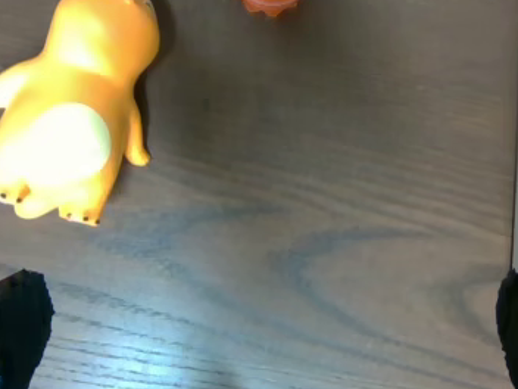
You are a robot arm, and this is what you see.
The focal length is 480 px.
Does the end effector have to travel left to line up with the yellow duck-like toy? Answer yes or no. Yes
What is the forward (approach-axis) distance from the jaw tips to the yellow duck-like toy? The fingertips would draw level with the yellow duck-like toy after a forward move of 0.143 m.
